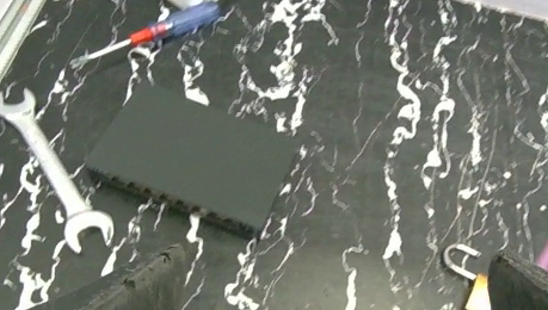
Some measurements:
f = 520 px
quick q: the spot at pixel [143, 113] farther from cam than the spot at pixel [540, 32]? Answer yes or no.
no
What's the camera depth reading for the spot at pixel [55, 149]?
48.5 cm
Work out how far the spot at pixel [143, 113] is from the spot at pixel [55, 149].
8.3 cm
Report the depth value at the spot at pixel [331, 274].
43.7 cm
